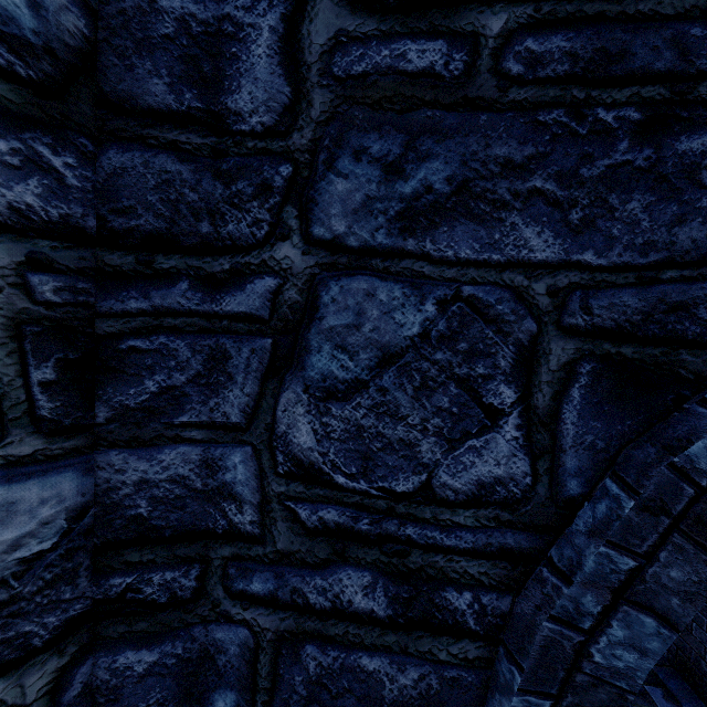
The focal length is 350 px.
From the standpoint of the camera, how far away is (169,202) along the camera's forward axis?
1.04 meters

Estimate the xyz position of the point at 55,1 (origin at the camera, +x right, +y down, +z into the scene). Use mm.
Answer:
(-740, -874, 878)

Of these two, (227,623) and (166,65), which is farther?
(227,623)

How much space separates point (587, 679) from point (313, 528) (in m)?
0.83

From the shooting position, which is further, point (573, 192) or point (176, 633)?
point (176, 633)

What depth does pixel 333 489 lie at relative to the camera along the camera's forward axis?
1.08 meters

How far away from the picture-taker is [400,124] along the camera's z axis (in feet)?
3.32

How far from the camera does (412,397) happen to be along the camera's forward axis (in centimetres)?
104

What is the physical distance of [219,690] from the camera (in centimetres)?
114

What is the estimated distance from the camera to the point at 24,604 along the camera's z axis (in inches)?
35.2

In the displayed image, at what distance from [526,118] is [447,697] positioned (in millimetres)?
1706

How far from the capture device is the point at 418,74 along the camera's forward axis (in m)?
1.00

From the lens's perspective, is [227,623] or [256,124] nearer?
[256,124]

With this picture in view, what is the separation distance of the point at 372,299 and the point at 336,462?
0.50 metres

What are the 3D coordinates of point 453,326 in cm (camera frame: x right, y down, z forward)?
(29, -8, 102)

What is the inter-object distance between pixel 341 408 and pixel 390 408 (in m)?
0.15

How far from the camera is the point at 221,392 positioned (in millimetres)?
1095

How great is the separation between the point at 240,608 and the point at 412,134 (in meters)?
1.53

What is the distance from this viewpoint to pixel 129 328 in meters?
1.02

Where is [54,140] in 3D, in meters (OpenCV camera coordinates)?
(-0.75, -0.54, 0.89)

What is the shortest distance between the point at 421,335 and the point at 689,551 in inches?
34.1
